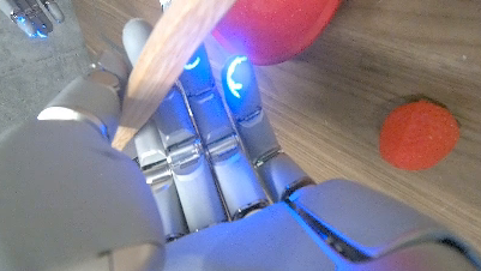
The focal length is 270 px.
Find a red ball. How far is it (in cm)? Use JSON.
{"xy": [419, 131], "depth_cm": 16.7}
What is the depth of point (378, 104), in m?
0.212
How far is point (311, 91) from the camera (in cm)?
25.8
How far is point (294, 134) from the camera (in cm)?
29.8
